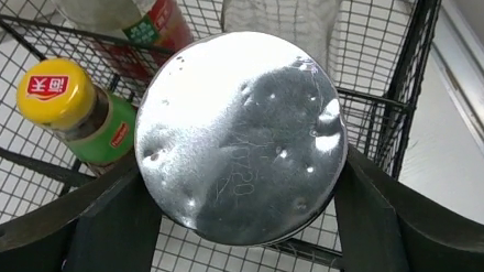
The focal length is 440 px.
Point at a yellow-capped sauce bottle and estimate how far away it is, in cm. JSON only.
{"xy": [58, 97], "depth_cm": 19.5}
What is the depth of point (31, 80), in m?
0.199
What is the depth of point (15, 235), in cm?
6.9
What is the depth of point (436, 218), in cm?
7.9
